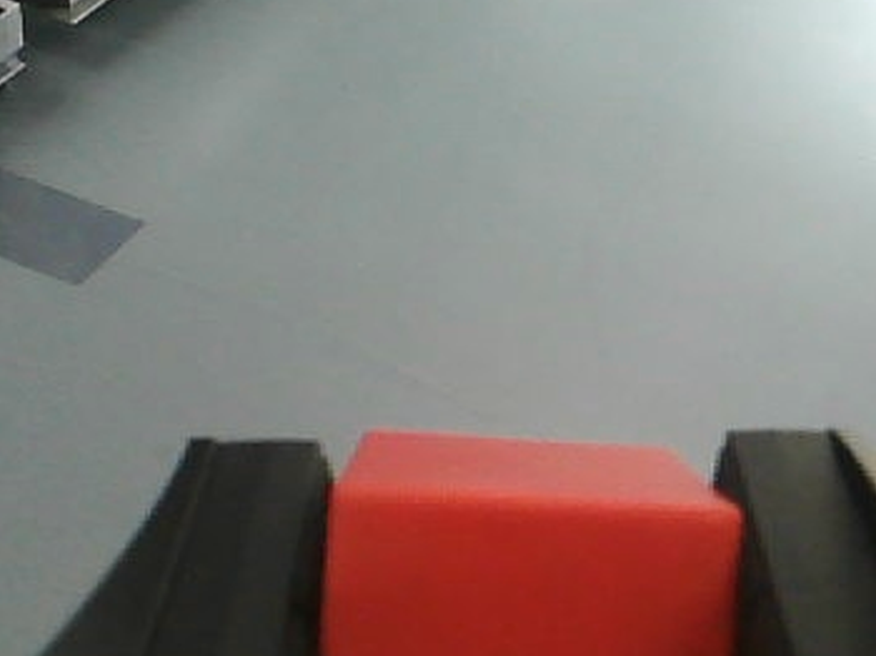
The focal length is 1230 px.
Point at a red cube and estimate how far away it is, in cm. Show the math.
Pixel: (531, 597)
Edge pixels: (325, 625), (732, 648)
Size in the image = sqrt((732 - 325)^2 + (648 - 625)^2) = 408 px
Actual size: about 3.4 cm
Depth = focal length * actual size / size in the image = 1230 * 3.4 / 408 = 10.2 cm
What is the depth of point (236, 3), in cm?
209.9
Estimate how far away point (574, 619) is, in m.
0.10
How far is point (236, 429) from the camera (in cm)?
138.2
